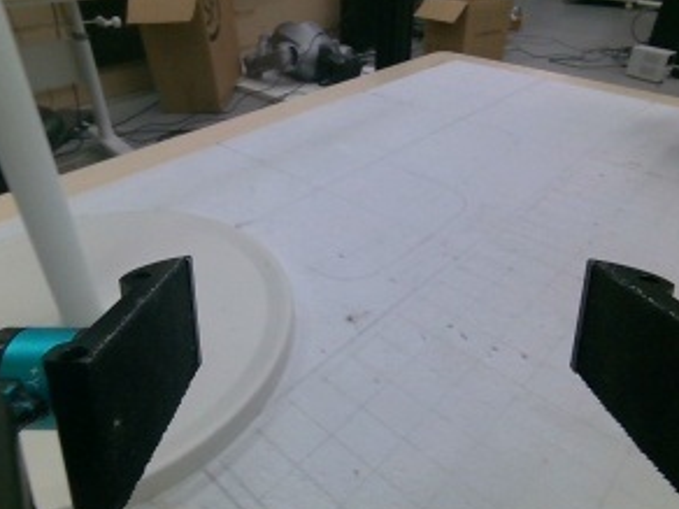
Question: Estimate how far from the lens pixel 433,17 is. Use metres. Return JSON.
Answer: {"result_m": 2.795}

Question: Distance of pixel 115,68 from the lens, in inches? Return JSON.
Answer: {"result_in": 99.5}

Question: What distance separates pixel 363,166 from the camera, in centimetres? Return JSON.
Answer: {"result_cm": 42.2}

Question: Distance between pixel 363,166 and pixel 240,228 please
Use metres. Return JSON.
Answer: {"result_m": 0.130}

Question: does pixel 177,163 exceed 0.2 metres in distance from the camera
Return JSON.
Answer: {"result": true}

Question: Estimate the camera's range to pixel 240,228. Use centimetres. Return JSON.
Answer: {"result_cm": 34.3}

